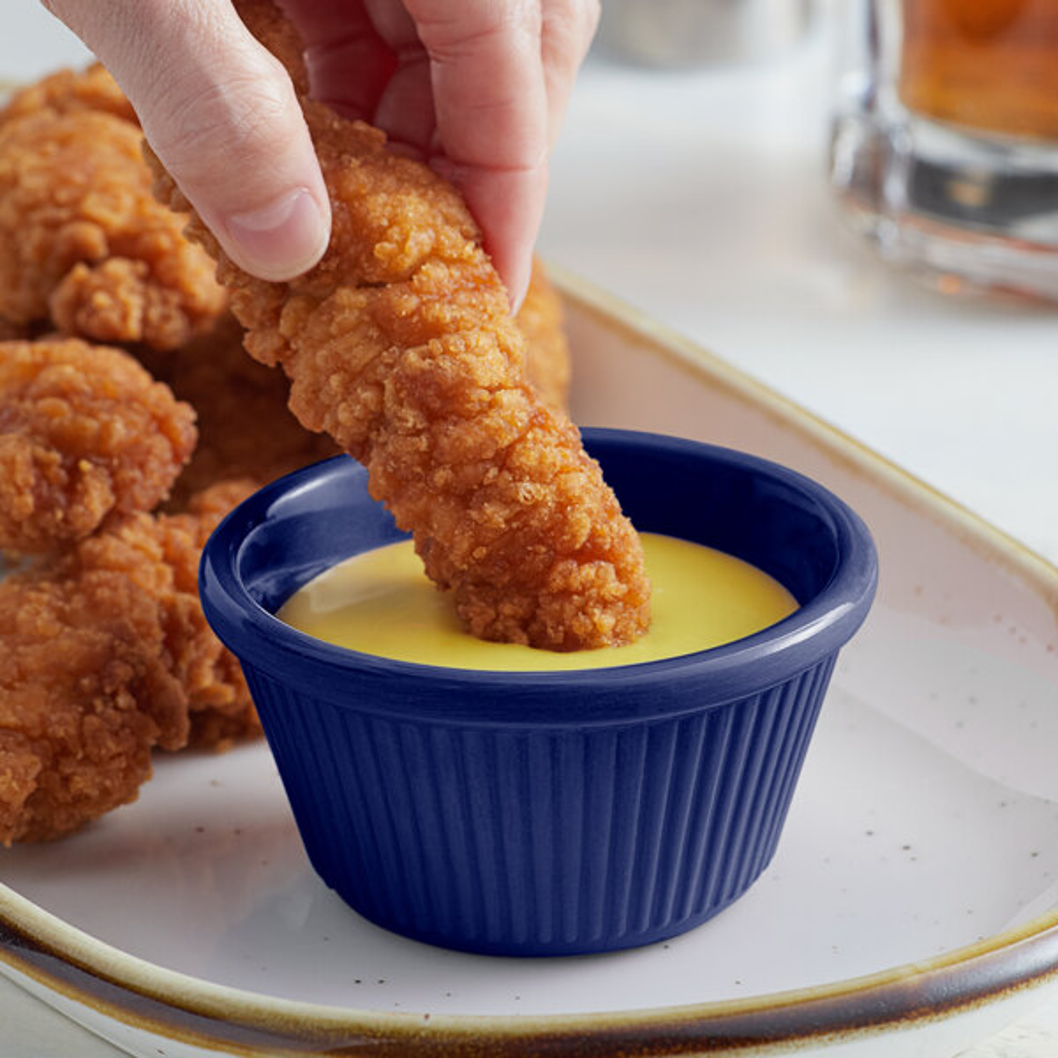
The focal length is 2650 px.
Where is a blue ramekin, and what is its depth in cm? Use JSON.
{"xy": [543, 743], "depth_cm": 30.0}
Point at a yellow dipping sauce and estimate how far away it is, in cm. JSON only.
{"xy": [434, 632], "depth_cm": 32.0}
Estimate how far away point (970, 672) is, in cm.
37.0
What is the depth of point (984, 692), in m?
0.37
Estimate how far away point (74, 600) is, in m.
0.35
